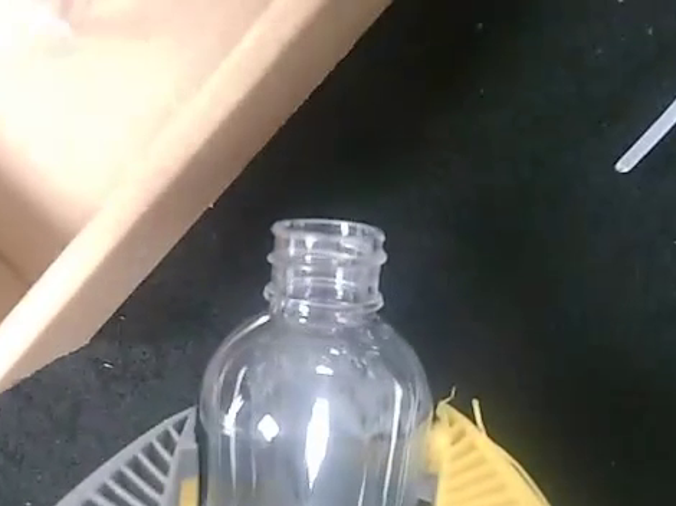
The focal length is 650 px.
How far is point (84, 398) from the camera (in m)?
0.183
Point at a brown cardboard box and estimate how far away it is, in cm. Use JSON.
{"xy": [25, 186], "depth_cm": 17.5}
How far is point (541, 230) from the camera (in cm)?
16.3
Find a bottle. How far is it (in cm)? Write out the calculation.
Pixel: (315, 403)
Edge pixels: (201, 453), (422, 457)
Size in the image = sqrt((422 - 201)^2 + (457 - 453)^2) = 221 px
Physical size: about 4.1 cm
Depth = focal length * physical size / size in the image = 650 * 4.1 / 221 = 12.1 cm
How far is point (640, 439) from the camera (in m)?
0.169
